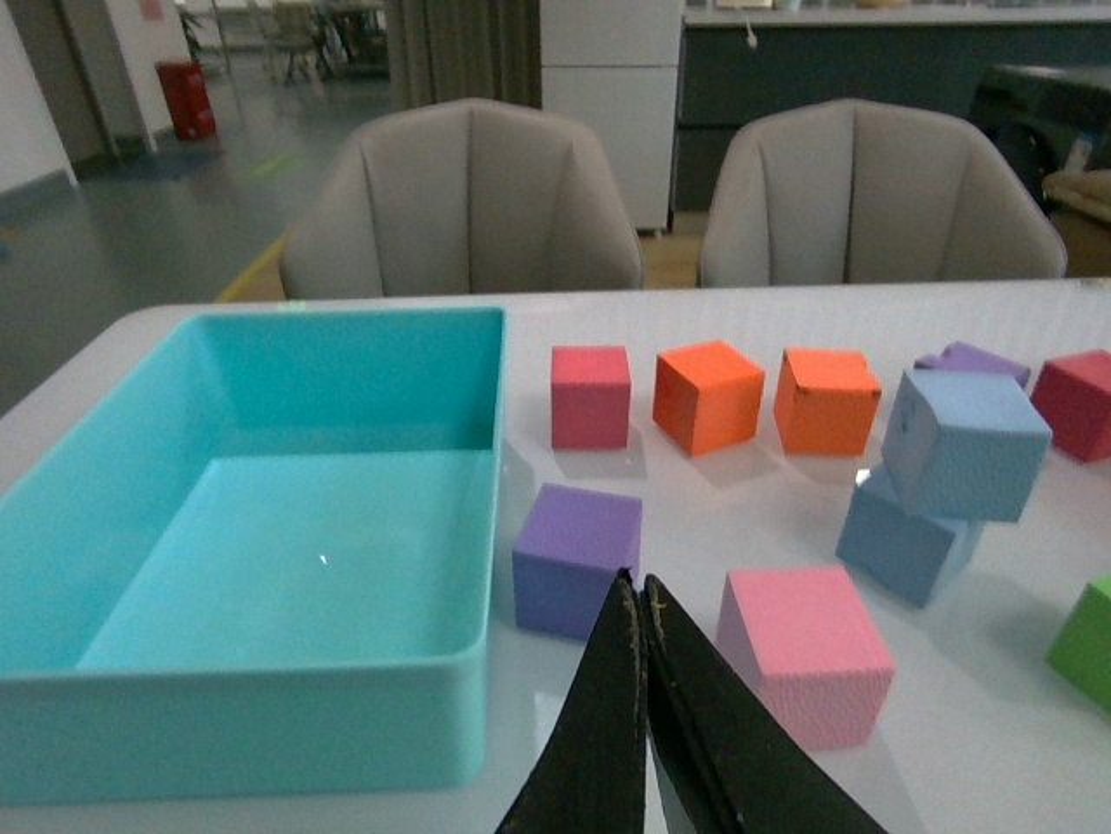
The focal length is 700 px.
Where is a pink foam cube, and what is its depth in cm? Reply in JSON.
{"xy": [804, 652], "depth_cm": 29.9}
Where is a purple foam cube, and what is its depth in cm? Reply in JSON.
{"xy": [573, 556], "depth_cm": 34.9}
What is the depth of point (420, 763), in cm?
29.4
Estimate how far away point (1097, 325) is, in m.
0.722
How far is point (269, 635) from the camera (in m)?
0.390
